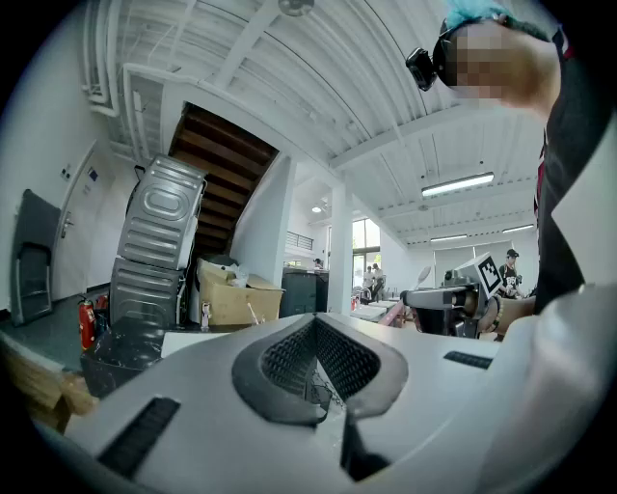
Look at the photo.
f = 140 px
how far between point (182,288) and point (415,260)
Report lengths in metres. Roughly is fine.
5.8 m.

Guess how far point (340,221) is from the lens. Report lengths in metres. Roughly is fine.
2.1 m.

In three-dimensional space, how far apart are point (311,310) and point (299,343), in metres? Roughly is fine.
1.9 m.

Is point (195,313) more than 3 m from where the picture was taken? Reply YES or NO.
NO.

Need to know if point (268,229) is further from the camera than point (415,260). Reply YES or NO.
NO.

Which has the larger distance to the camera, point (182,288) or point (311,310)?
Point (311,310).

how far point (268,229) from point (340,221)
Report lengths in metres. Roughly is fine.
1.0 m.

